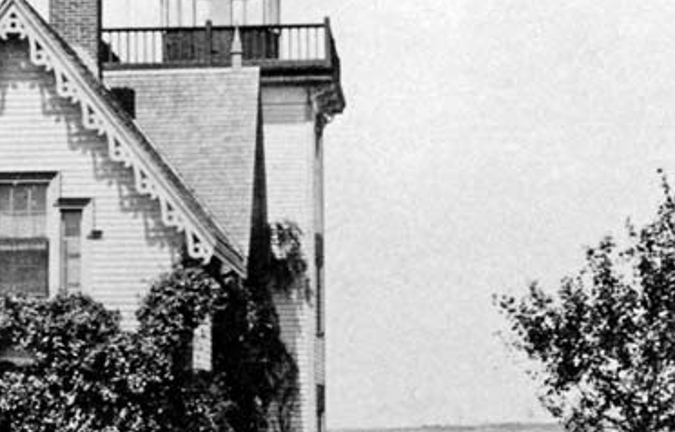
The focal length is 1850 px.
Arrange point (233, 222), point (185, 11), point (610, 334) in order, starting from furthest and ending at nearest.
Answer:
point (185, 11)
point (233, 222)
point (610, 334)

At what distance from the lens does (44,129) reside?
25971 mm

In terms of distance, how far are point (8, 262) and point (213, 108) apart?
8.07 metres

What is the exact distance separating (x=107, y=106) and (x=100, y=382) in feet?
12.5

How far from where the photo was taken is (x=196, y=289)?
84.2ft

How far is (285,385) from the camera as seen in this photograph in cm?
3569

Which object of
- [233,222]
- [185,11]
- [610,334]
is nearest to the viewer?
[610,334]

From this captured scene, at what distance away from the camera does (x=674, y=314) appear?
2327 cm

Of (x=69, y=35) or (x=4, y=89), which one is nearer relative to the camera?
(x=4, y=89)

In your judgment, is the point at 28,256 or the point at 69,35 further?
the point at 69,35

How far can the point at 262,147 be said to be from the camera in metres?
35.7

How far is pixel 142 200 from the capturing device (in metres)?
25.9

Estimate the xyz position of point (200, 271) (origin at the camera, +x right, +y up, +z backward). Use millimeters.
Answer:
(-1909, -770, -25784)

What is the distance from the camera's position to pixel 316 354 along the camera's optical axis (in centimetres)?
3714

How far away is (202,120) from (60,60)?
7.46 m

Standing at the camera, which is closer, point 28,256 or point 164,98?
point 28,256

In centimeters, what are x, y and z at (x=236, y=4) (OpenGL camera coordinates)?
(-213, 446, -3921)

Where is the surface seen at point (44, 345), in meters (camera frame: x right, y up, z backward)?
(-4.04, -1.79, -25.39)

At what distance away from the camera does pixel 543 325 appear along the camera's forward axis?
2376 cm

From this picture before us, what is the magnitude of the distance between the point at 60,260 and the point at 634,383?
814 centimetres

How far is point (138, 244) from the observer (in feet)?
84.9

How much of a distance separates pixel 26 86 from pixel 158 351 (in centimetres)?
419

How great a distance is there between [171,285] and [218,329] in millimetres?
5398
